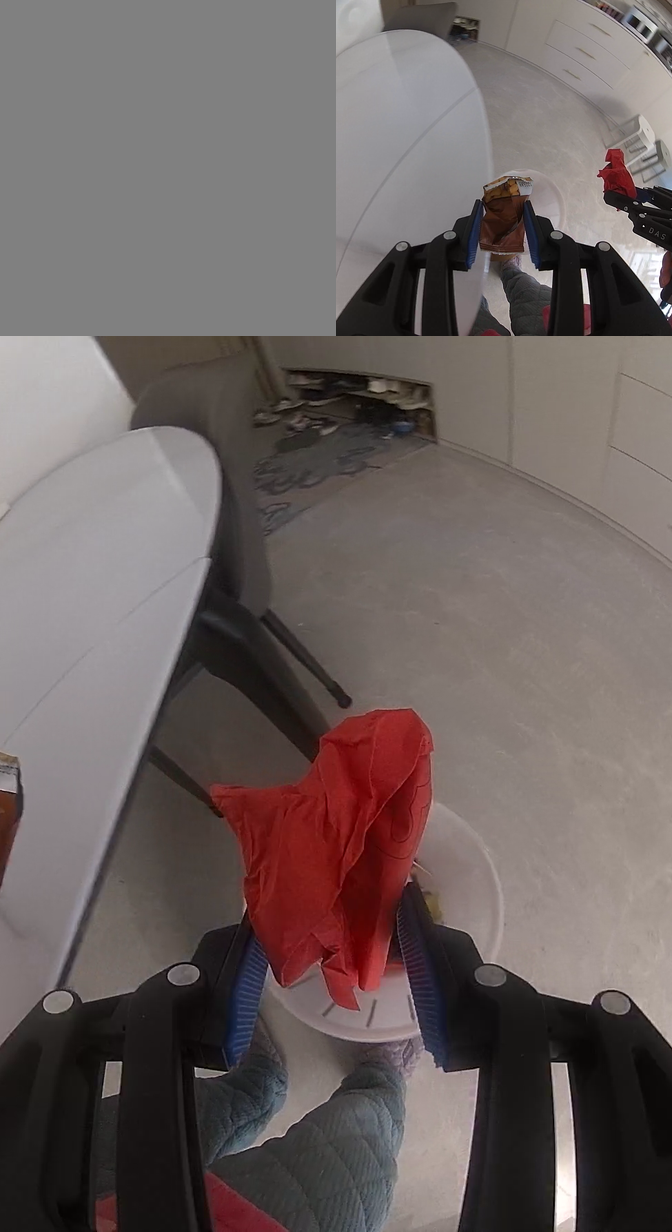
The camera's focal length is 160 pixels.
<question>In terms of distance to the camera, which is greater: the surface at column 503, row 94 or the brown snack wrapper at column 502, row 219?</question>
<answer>The surface at column 503, row 94</answer>
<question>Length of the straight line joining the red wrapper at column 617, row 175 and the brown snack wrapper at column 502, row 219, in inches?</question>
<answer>Approx. 5.3 inches</answer>
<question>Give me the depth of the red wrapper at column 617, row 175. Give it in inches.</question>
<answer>Approx. 5.7 inches</answer>
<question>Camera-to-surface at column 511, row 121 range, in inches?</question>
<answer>Approx. 45.5 inches</answer>
